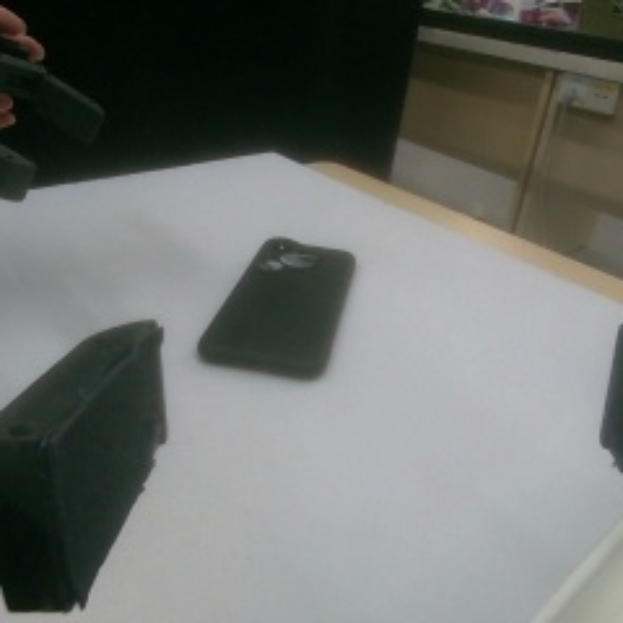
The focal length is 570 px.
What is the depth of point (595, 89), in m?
1.536
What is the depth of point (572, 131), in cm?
163.0
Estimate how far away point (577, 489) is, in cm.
27.2
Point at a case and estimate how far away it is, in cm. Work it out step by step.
Position in the image: (281, 305)
Endpoints: (229, 294), (337, 321)
Size in the image = √((337 − 229)² + (321 − 294)²) = 111 px
Real size ≈ 7.8 cm
Depth = focal length × real size ÷ size in the image = 570 × 7.8 ÷ 111 = 40.1 cm
